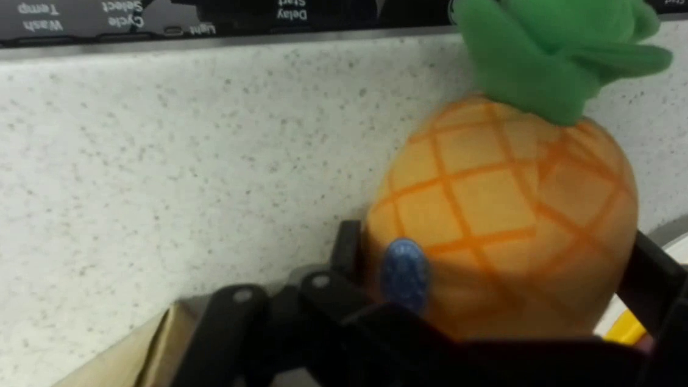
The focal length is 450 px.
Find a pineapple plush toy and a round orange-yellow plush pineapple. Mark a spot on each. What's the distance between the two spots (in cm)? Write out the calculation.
Pineapple plush toy: pixel (502, 218), depth ≈ 12.1 cm
Round orange-yellow plush pineapple: pixel (507, 194), depth ≈ 12.3 cm
Gap in the image plane ≈ 0.7 cm
Depth gap = 12.3 - 12.1 = 0.2 cm
Distance = √(gap in the image plane² + depth gap²) = √(0.7² + 0.2²) = 0.7 cm
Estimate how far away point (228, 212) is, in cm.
16.7
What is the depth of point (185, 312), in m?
0.174
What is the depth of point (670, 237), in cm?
24.2
